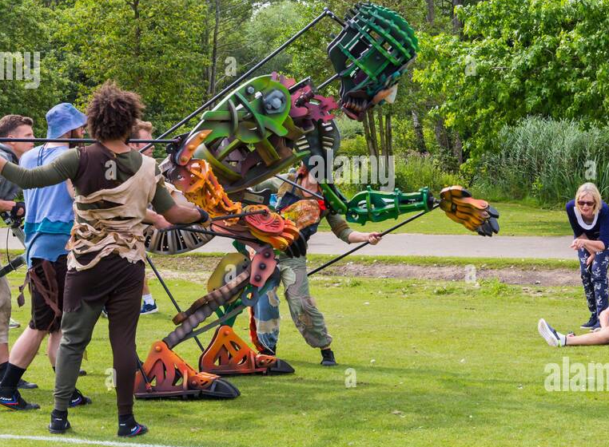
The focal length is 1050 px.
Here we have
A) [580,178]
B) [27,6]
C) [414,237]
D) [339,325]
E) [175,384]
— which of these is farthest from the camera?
[27,6]

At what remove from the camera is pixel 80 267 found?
710 cm

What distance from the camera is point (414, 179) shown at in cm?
3659

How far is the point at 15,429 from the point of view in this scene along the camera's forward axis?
295 inches

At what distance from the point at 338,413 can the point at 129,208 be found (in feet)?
7.65

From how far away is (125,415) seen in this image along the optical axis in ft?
24.1

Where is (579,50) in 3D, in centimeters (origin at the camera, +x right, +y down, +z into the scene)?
(667, -421, 2515)

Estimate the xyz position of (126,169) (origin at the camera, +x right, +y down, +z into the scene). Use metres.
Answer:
(-1.20, -0.36, 7.12)

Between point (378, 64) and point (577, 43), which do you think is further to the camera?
point (577, 43)

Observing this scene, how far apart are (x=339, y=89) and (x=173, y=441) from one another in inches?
161

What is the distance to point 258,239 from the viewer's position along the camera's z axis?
29.5ft

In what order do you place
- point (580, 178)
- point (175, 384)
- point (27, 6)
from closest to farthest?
point (175, 384) < point (580, 178) < point (27, 6)

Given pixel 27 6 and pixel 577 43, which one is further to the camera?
pixel 27 6

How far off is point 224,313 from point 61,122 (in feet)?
7.36

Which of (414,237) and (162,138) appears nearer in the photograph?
(162,138)

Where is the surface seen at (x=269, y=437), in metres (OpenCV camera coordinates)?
(-0.24, 1.50, 7.37)

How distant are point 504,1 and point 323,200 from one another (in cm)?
1961

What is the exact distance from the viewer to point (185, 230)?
944 cm

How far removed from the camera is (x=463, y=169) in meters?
33.3

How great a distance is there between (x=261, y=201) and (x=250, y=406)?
2.28 m

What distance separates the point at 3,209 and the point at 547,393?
4666mm

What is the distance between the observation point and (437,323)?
13.0 metres

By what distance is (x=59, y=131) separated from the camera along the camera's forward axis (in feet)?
27.9
